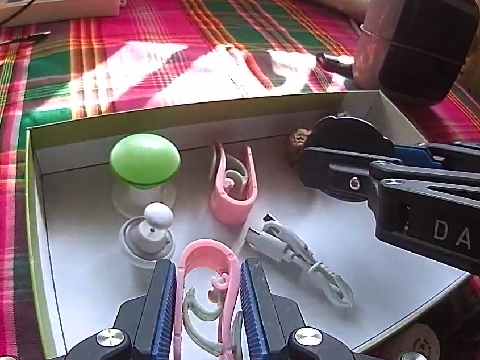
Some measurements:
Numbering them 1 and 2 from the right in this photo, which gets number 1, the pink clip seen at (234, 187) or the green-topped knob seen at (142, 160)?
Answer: The pink clip
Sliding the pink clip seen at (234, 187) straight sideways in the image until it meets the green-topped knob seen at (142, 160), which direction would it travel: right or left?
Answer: Left
